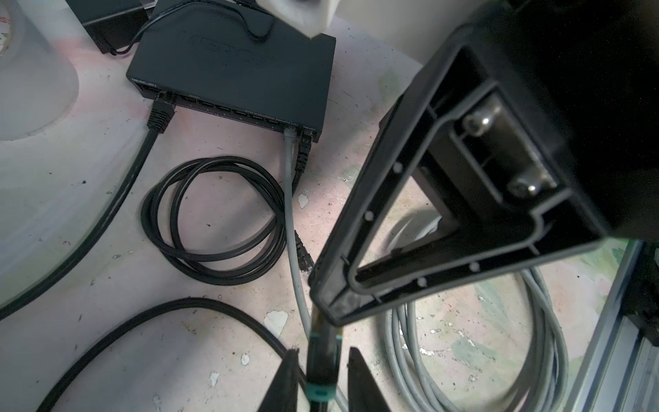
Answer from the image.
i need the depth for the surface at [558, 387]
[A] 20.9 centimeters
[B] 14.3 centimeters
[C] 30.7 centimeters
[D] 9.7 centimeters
[A]
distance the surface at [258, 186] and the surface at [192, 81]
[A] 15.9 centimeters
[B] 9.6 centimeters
[B]
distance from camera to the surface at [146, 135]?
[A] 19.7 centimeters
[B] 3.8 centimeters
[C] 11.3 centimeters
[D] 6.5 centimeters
[A]
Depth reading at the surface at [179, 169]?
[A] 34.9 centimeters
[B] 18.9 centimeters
[B]
